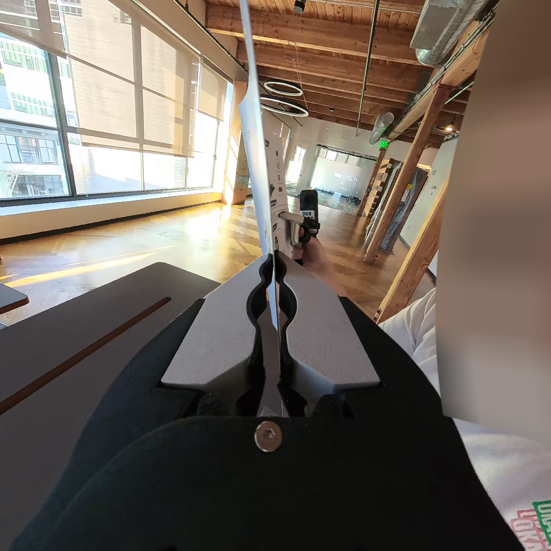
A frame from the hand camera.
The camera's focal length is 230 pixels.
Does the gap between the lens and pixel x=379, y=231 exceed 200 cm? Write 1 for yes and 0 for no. 1
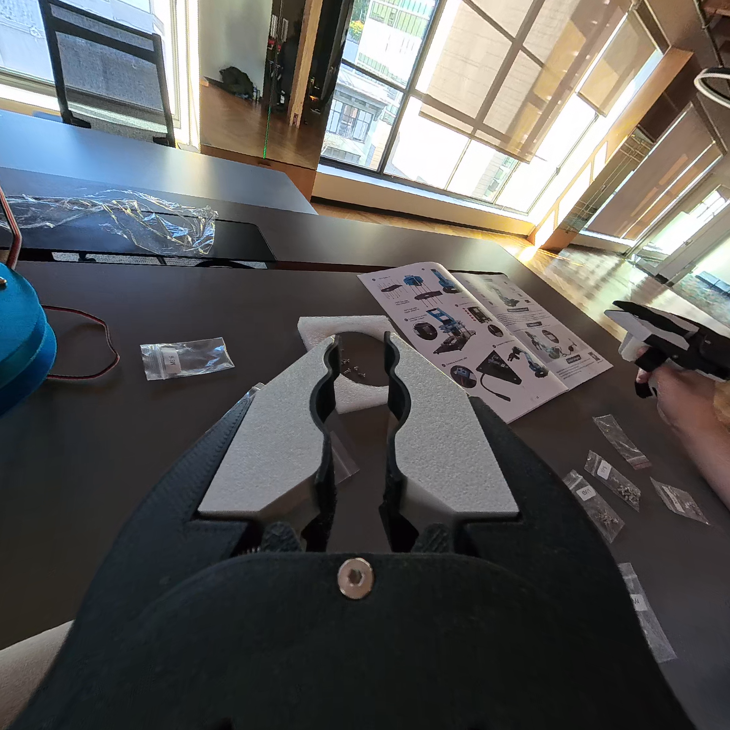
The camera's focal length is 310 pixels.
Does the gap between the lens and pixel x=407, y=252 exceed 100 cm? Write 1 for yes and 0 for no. 0
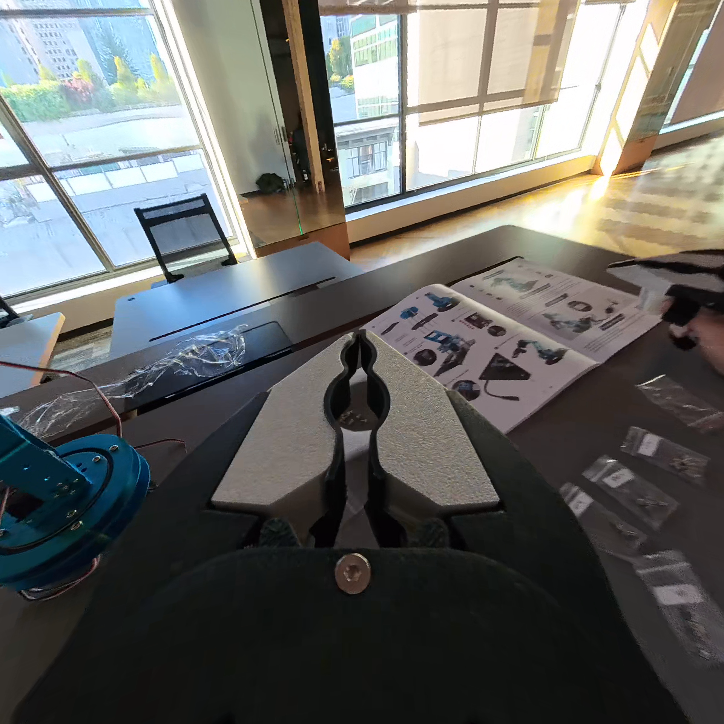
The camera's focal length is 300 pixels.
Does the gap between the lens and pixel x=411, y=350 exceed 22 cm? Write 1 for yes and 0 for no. 1
